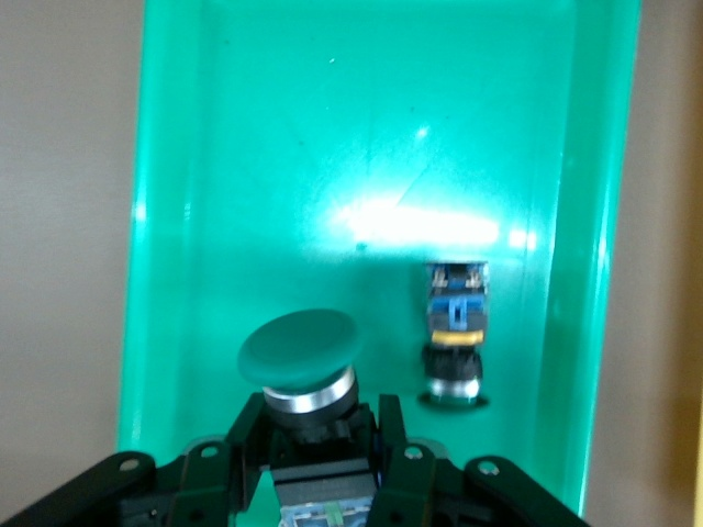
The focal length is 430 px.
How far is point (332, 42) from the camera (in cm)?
23.7
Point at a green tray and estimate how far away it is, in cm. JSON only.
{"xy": [333, 145], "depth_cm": 23.9}
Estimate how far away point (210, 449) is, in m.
0.12
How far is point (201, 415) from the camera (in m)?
0.25
